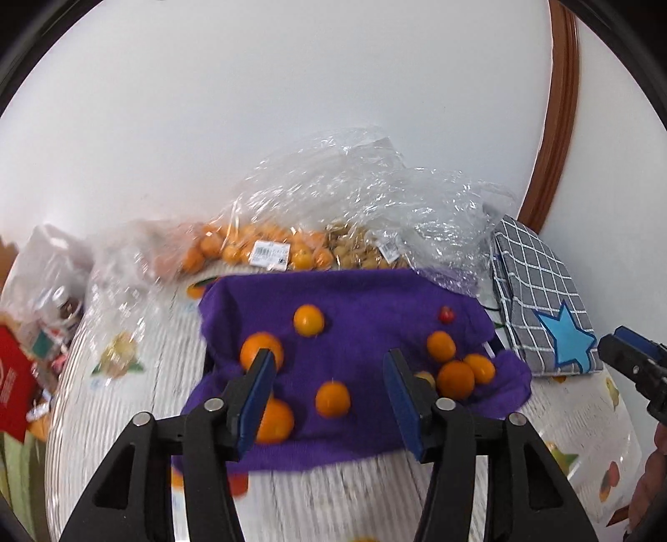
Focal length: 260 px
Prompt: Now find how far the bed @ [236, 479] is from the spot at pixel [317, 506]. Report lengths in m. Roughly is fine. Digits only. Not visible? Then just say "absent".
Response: absent

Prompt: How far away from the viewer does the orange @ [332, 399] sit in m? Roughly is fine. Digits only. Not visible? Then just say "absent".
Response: 0.20

